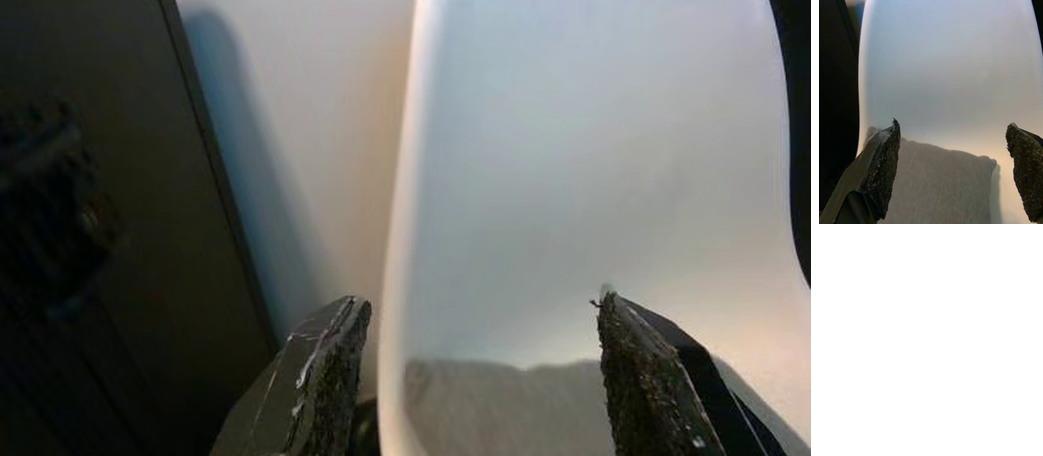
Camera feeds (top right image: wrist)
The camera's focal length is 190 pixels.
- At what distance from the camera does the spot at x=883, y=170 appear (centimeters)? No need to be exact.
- 8 centimeters
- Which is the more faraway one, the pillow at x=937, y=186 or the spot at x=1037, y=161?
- The pillow at x=937, y=186
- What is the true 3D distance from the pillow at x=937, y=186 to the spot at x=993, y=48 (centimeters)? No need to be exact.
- 26 centimeters
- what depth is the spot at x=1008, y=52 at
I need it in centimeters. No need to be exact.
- 33 centimeters
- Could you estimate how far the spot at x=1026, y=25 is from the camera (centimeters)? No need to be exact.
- 31 centimeters
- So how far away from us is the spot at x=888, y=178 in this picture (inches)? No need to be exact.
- 3 inches
